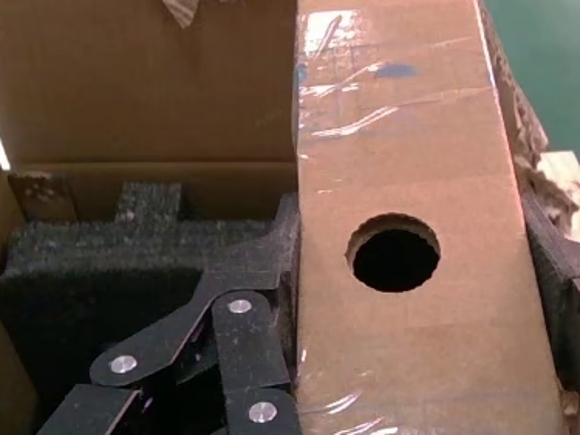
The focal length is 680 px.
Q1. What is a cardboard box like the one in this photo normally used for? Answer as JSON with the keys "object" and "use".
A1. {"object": "cardboard box", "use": "packing, storing and shipping items"}

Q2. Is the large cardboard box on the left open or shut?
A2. The large cardboard box on the left is open.

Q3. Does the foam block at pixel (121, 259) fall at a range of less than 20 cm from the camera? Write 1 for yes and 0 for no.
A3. 0

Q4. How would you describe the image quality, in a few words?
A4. Slightly grainy and soft, but clear enough.

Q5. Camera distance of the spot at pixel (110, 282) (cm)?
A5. Approx. 44.1 cm.

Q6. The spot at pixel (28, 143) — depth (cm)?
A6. Approx. 47.2 cm.

